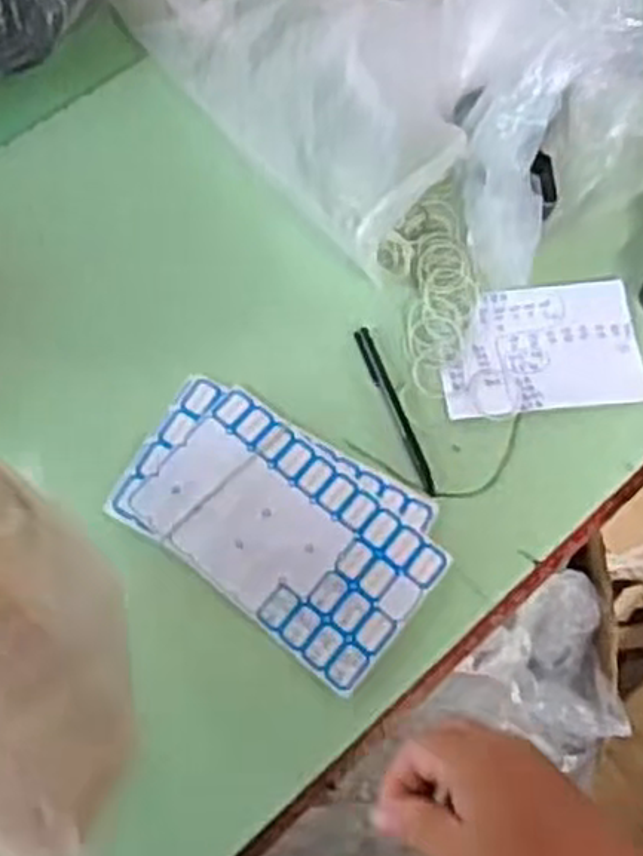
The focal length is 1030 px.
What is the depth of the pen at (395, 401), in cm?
76.3
